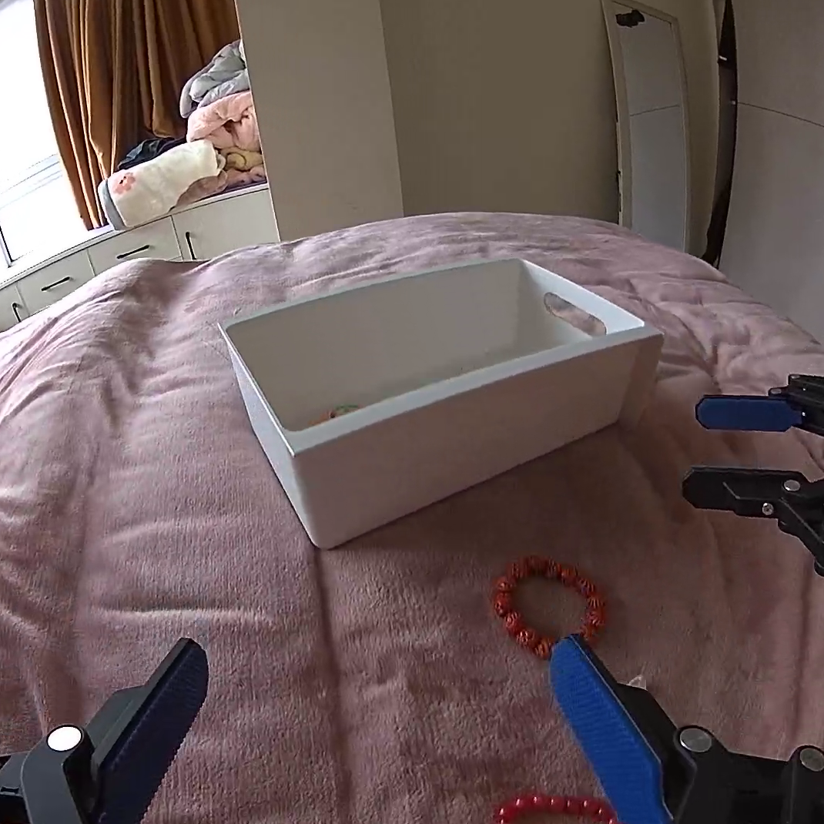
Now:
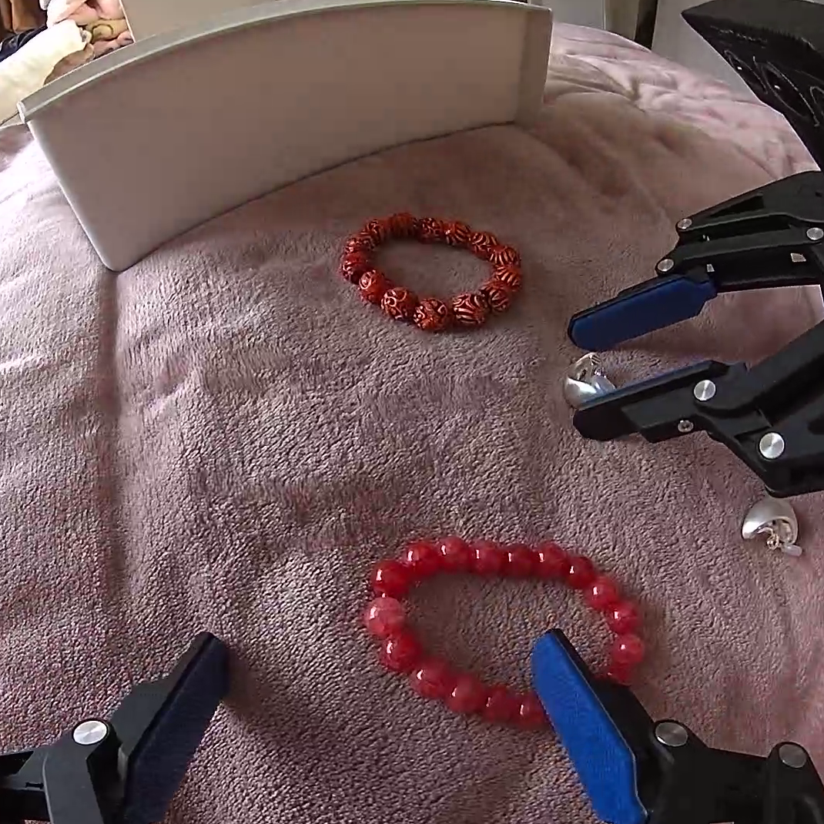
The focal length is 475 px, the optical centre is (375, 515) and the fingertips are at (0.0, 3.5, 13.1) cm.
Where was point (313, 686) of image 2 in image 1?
out of view
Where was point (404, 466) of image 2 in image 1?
[520, 751]
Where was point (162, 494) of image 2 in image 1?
[380, 751]
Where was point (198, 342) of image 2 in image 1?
[401, 650]
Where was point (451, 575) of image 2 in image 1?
[536, 812]
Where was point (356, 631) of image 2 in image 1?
out of view
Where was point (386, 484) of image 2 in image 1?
[509, 761]
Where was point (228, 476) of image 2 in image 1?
[424, 749]
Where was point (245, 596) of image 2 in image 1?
[428, 814]
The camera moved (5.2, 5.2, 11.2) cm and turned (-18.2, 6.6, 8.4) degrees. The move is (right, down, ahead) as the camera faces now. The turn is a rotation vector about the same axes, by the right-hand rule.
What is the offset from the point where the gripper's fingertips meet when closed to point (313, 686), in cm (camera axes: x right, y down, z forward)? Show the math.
In image 1: out of view, so can't triangulate
Depth ≈ 11.2 cm
Right of the camera ≈ -1.5 cm
Down from the camera ≈ 4.3 cm
From the fingertips = (right, down, depth) - fingertips = (-1.5, 4.3, 11.2) - (0.0, 3.5, 13.1) = (-1.5, 0.8, -1.9) cm
Between the fingers? yes
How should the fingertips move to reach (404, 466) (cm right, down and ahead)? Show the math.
In image 1: (520, 751)
Lens distortion: too large to triangulate
Depth ≈ 13.8 cm
Right of the camera = (x - centre x) · depth / focal length = (404 - 375) · 13.8 / 475 = 0.8 cm
Down from the camera = (y - centre y) · depth / focal length = (466 - 515) · 13.8 / 475 = -1.4 cm
From the fingertips = (right, down, depth) - fingertips = (0.8, -1.4, 13.8) - (0.0, 3.5, 13.1) = (0.8, -4.9, 0.7) cm
Between the fingers? no
